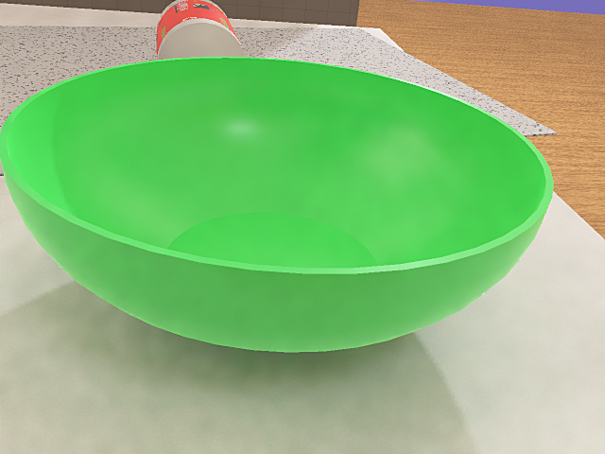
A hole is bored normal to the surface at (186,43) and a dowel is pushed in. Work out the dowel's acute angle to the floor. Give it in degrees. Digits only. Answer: 45
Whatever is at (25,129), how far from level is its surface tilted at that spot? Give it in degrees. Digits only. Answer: 85
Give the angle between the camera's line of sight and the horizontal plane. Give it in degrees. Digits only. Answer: 30
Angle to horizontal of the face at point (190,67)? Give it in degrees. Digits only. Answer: 87
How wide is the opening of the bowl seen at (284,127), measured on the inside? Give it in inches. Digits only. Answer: 8.3
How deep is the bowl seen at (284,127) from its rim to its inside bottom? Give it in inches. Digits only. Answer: 2.7
